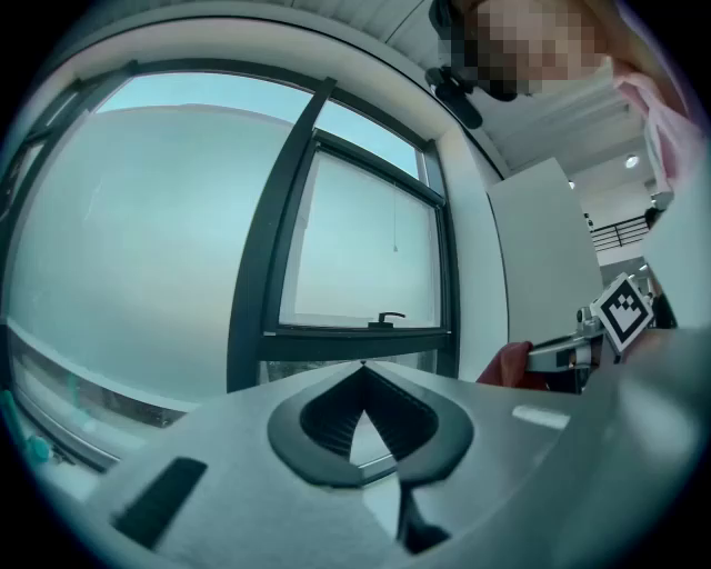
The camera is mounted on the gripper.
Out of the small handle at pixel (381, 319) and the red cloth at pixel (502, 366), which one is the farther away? the small handle
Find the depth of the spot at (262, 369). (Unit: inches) 17.7 in
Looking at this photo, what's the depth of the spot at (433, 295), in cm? 90.1 cm
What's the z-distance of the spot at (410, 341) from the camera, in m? 0.670 m
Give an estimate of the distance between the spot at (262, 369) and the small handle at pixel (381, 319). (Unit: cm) 46.1 cm
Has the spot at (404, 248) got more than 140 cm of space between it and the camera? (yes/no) no
